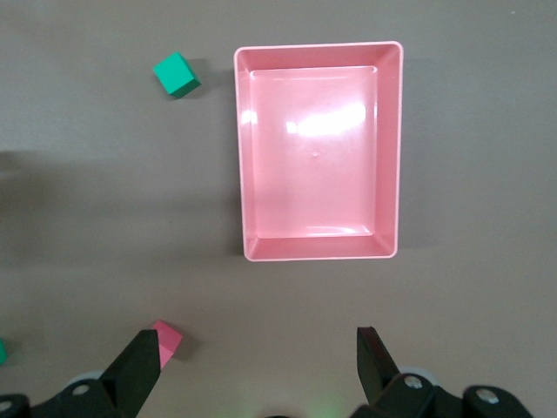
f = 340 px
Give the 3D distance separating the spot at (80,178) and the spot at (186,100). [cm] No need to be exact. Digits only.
25
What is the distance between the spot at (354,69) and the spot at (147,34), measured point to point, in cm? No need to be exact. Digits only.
36
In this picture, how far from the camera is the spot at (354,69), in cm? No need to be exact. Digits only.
57
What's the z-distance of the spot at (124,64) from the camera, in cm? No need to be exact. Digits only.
58
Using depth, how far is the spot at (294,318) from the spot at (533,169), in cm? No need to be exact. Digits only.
52
